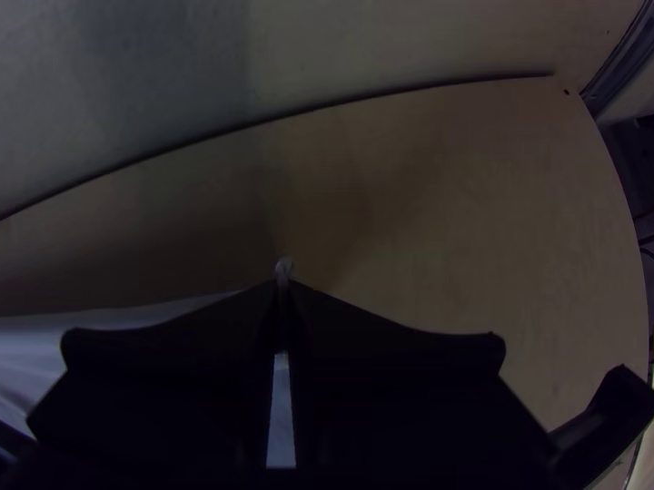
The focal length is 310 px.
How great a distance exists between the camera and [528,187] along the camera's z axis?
7.47 inches

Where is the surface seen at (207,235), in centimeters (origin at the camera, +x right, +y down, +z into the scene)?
(-7.5, -0.5, 18.8)

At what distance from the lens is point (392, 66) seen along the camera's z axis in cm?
19.1

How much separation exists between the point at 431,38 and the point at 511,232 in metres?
0.140

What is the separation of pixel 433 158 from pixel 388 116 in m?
0.043

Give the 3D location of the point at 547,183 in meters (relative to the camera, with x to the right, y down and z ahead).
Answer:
(0.168, -0.039, 0.190)

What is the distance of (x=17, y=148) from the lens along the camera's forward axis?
0.145 m

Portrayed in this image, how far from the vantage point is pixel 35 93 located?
11.2 cm

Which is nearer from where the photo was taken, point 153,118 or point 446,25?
point 446,25

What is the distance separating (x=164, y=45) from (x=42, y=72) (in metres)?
0.082

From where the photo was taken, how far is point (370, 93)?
21.3 cm

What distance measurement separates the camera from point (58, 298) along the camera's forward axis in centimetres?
18.0

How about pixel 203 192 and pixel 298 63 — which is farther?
pixel 203 192

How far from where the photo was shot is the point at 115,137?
0.604 ft

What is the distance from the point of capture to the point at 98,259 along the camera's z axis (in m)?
0.186

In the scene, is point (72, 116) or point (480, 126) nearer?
point (72, 116)

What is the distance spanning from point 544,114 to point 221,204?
0.268 m

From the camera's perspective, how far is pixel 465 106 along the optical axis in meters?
0.201

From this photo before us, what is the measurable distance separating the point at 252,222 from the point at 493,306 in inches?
6.40

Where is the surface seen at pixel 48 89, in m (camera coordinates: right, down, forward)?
(-0.169, -0.092, 0.115)

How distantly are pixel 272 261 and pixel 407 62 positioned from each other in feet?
0.544
